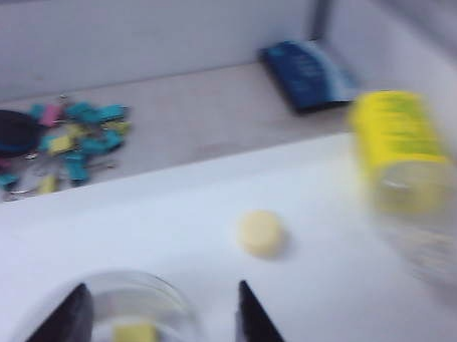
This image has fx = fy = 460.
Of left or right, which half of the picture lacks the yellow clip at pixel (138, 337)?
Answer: right
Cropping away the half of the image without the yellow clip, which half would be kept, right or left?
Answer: left
